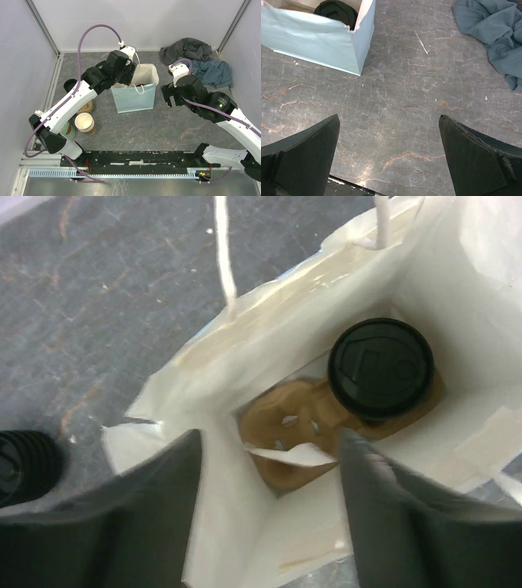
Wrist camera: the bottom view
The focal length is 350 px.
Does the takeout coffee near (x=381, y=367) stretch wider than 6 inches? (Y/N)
N
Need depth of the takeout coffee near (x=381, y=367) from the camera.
Approximately 11.5 inches.
